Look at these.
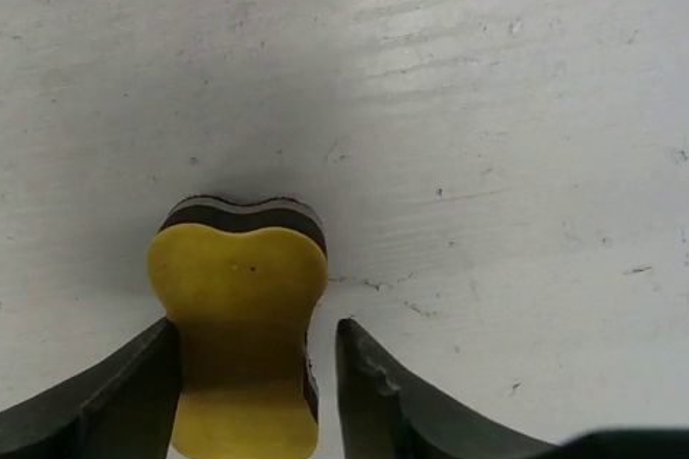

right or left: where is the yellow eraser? Left.
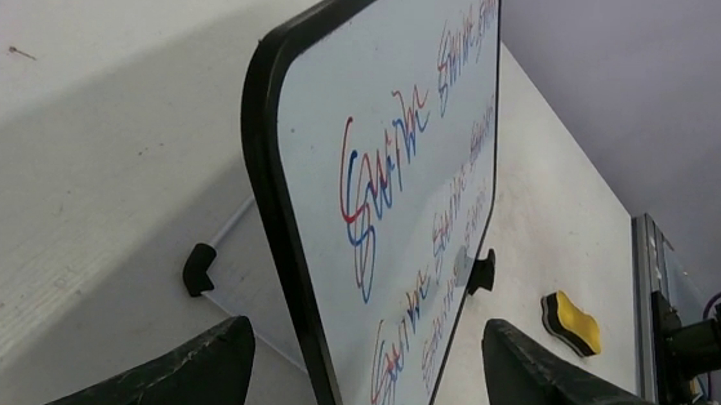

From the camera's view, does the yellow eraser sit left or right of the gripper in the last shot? Right.
